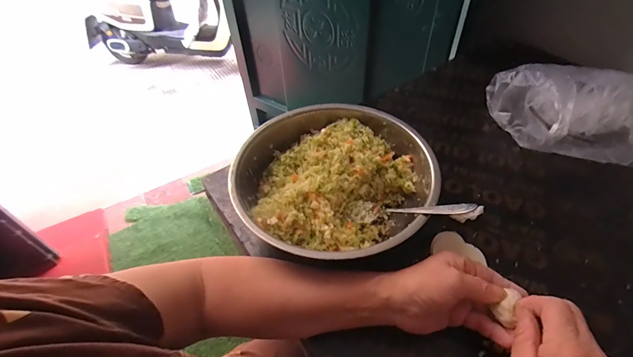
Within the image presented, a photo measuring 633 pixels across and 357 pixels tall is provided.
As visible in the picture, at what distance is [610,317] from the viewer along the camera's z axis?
34.6 cm

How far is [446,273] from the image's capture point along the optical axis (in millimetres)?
311

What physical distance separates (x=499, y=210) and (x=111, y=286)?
456 millimetres

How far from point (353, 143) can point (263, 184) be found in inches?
5.34

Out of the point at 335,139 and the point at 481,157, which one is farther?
the point at 481,157

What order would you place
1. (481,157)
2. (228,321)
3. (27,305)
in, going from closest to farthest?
(27,305), (228,321), (481,157)

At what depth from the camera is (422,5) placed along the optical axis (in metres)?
0.69

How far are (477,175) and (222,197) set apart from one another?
387 mm

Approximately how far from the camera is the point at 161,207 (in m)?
1.43

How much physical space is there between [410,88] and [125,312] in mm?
573

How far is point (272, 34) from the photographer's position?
105.8 centimetres

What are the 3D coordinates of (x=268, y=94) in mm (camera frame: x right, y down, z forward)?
(-173, -306, 1223)

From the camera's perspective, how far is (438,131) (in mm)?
569

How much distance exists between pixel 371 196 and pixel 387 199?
0.87 inches

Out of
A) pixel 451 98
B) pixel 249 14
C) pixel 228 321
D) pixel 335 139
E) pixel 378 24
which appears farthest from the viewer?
pixel 249 14

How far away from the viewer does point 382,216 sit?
45.4 centimetres

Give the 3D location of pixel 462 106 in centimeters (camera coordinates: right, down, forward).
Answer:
(27.7, -13.6, 61.3)

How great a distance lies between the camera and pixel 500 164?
0.52 m

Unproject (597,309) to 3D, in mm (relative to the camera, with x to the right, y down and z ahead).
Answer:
(314, 146, 354)

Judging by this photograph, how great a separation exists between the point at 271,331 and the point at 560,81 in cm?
46.8

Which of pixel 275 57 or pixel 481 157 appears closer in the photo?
pixel 481 157

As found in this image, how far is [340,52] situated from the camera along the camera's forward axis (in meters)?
0.90

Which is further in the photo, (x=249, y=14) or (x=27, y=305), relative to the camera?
(x=249, y=14)
